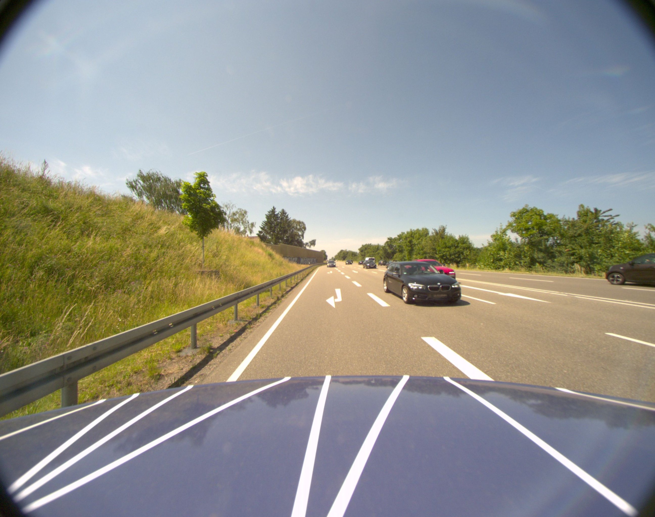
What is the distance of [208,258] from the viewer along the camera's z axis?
43.6 ft

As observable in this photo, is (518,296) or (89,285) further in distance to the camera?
(518,296)

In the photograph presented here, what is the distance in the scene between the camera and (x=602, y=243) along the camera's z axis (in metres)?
17.8

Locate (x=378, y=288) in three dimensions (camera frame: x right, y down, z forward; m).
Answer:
(2.86, 1.55, 13.13)

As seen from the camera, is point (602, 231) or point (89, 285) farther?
point (602, 231)

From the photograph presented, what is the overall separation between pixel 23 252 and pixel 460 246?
43.8 meters

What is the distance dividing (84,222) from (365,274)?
2104 cm

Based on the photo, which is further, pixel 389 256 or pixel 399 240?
pixel 389 256

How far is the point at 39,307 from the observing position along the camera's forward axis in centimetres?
543

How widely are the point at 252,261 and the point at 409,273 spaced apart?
14402 mm

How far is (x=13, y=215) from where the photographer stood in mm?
6936

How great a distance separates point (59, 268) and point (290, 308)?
21.7 ft

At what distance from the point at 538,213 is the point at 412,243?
1206 inches

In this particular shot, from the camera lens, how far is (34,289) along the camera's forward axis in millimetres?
5641

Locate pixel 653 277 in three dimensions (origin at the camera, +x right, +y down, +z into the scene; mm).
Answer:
(13808, 680, 9796)

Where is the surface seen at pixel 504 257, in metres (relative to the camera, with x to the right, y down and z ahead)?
(20.09, -0.36, 26.26)

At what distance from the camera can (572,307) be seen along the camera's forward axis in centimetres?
729

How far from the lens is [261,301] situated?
1001cm

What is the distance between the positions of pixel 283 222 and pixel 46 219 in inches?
2500

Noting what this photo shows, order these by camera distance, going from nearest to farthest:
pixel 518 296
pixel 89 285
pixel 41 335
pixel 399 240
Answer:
pixel 41 335, pixel 89 285, pixel 518 296, pixel 399 240

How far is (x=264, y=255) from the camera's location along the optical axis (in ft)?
96.4

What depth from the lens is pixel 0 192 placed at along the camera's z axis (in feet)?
24.2

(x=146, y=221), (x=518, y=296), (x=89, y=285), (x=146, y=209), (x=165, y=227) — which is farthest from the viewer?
(x=146, y=209)
